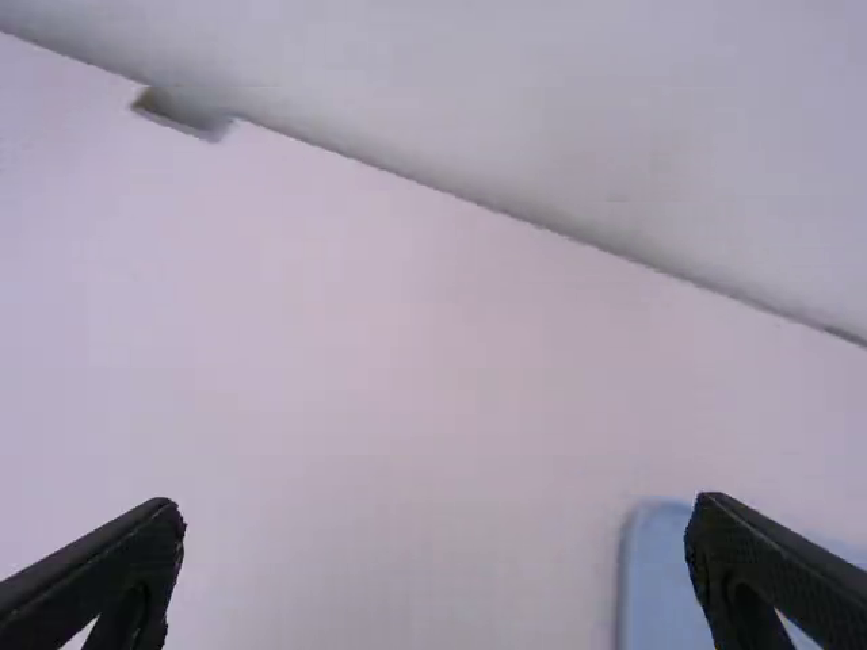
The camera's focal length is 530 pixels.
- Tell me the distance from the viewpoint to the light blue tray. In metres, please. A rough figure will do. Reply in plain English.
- Looks like 0.30 m.
